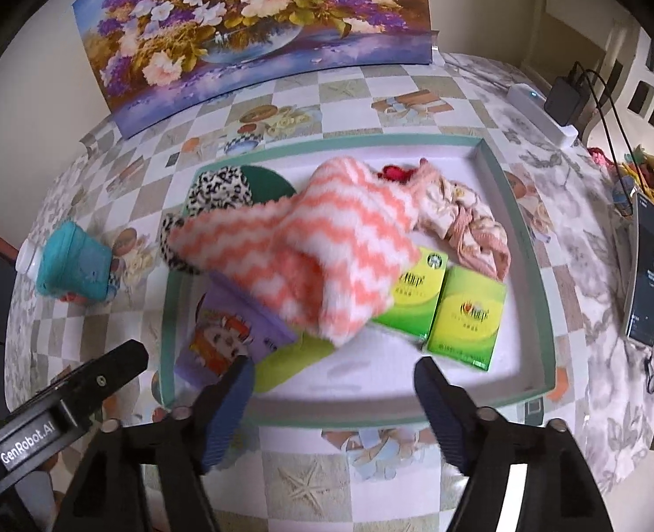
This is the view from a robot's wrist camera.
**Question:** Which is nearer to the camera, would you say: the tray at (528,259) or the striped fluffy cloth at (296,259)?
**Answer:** The striped fluffy cloth

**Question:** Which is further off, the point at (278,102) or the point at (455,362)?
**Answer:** The point at (278,102)

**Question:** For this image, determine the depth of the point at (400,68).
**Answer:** About 32.2 cm

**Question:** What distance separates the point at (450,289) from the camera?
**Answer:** About 16.6 cm

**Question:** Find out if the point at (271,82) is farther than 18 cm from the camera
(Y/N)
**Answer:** Y

